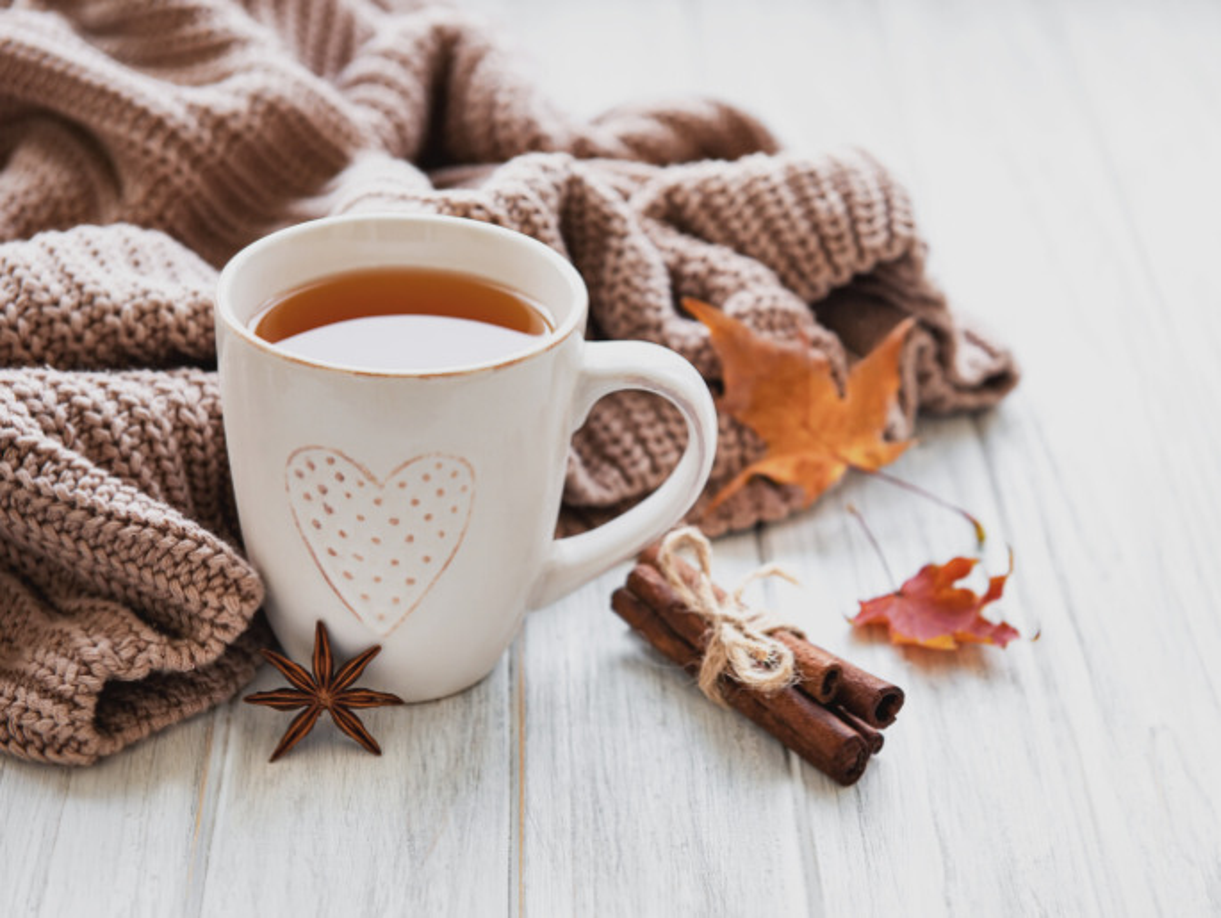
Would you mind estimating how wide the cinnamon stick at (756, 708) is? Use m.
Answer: 0.011 meters
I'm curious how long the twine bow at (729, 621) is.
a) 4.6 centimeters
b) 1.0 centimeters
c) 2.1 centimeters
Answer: a)
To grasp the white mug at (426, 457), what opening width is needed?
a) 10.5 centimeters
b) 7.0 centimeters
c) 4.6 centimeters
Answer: a)
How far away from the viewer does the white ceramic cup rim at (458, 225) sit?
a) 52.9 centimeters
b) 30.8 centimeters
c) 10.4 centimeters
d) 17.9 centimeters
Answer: a)
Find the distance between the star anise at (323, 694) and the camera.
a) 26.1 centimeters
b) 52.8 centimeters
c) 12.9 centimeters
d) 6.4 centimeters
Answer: b)
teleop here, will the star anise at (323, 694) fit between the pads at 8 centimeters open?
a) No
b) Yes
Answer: b)
